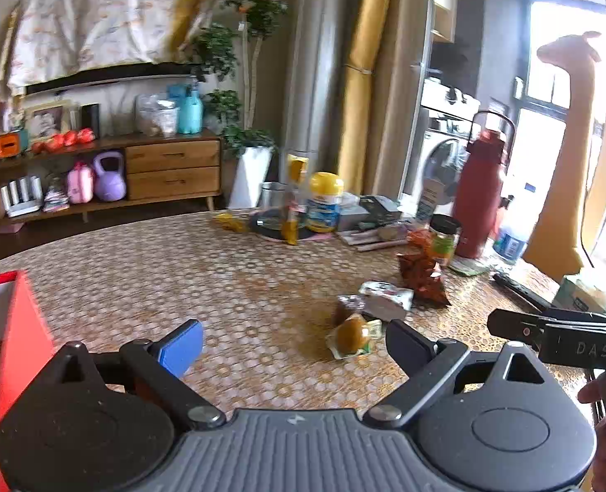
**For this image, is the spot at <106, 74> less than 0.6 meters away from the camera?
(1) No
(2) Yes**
(1) No

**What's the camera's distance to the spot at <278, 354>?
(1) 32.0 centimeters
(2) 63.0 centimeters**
(1) 32.0 centimeters

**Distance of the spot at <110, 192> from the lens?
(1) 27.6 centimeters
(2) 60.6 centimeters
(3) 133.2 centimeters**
(3) 133.2 centimeters

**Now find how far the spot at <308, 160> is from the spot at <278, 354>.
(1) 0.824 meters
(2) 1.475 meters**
(2) 1.475 meters

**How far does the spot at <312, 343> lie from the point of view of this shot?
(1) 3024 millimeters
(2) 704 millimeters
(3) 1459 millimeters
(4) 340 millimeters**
(4) 340 millimeters

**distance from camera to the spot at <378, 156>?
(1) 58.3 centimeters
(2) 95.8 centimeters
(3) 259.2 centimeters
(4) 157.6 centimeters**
(4) 157.6 centimeters

